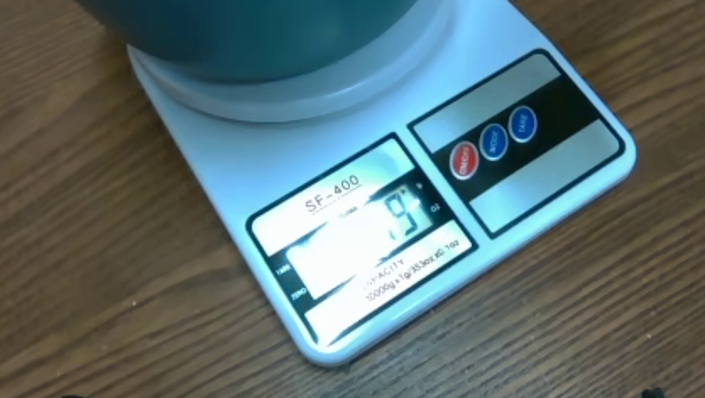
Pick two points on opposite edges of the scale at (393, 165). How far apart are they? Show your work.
Actual span ≈ 15.1 cm
Edge pixels: (220, 216), (534, 25)
Span in the image = √((534 - 220)² + (216 - 25)²) = 368 px
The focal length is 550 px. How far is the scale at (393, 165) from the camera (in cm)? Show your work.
Depth = focal length × actual span / span in the image = 550 × 15.1 / 368 = 22.6 cm
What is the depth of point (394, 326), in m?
0.194
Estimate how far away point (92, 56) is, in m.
0.268
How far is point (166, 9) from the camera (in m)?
0.148
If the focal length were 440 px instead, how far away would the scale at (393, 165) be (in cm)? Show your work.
Depth = focal length × actual span / span in the image = 440 × 15.1 / 368 = 18.1 cm
